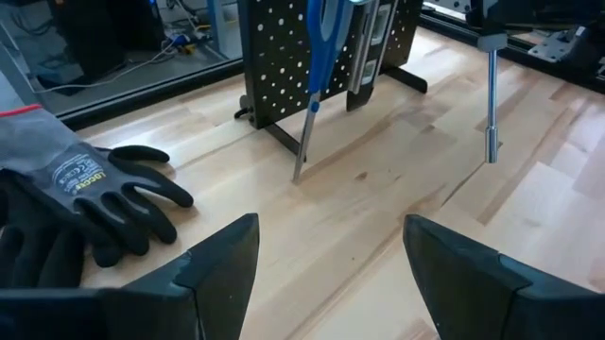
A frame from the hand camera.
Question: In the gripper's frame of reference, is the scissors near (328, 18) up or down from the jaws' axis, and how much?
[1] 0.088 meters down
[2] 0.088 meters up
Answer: [2] 0.088 meters up

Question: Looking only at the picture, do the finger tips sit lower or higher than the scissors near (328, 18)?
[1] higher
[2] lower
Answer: [2] lower

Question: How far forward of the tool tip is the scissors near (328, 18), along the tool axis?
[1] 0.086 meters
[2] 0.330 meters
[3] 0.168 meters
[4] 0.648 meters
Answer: [3] 0.168 meters

